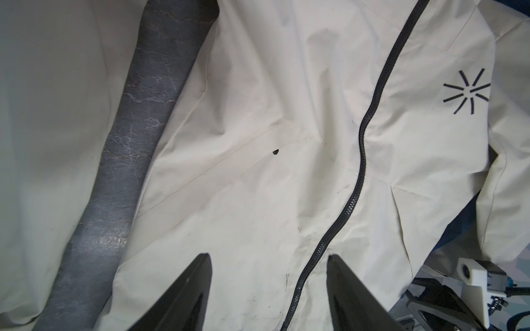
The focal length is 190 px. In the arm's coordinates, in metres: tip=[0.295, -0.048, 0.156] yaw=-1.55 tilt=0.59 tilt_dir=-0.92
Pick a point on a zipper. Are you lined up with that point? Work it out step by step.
Zipper: at (362, 160)
Where the gripper would land: (213, 196)
Offset right in the picture ≈ 0.171 m
Offset up in the picture ≈ 0.032 m
Picture right, in the arm's axes = (cos(yaw), sin(yaw)) = (cos(-1.55), sin(-1.55)) = (0.021, -1.000)
Picture up, in the arm's axes = (-sin(yaw), cos(yaw)) = (1.000, 0.021)
Move = offset right · picture right + offset up · picture up = 0.171 · (0.021, -1.000) + 0.032 · (1.000, 0.021) = (0.036, -0.170) m
New position = tip + move = (0.295, -0.048) + (0.036, -0.170) = (0.331, -0.218) m
Distance to move = √(0.036² + (-0.170)²) = 0.174 m
Lined up (within 0.02 m)? 0.174 ≥ 0.02, so no
